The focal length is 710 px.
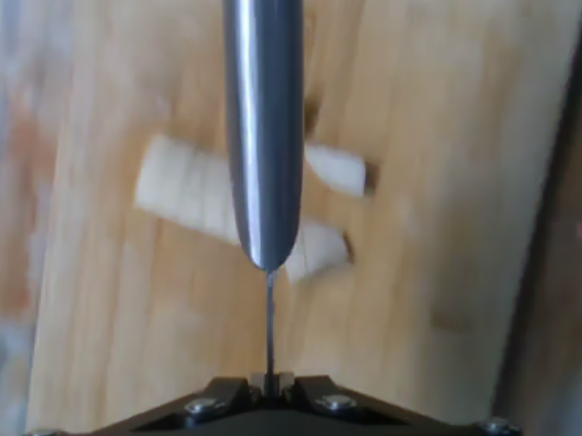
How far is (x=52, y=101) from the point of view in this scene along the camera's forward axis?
0.363 meters

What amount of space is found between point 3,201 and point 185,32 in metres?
0.137

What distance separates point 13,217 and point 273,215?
0.266 meters

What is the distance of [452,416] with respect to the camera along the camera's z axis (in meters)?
0.361

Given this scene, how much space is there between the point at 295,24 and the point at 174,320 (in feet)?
0.816

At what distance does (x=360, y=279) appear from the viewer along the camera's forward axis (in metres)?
0.350

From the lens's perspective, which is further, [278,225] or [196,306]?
[196,306]

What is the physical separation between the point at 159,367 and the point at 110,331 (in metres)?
0.031

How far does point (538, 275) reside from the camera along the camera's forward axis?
35.9cm

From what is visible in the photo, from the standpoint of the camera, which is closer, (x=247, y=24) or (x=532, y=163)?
(x=247, y=24)

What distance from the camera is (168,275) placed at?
35.9 cm

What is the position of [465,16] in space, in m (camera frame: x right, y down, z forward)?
(0.079, -0.091, 0.320)

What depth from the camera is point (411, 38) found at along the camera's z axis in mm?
324

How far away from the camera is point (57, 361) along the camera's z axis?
14.81 inches

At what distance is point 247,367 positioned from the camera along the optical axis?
366mm

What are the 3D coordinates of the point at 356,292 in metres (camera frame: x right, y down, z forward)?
(0.033, 0.037, 0.352)

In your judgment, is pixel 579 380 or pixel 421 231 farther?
pixel 579 380

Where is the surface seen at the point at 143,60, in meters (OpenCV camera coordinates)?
(-0.071, -0.076, 0.338)

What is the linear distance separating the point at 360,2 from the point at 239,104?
19.8 cm

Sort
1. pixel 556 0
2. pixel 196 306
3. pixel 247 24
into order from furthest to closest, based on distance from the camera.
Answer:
1. pixel 196 306
2. pixel 556 0
3. pixel 247 24

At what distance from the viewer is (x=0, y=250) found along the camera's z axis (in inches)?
15.04

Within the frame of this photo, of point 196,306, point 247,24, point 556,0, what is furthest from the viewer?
point 196,306

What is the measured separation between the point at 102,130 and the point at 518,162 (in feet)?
0.657
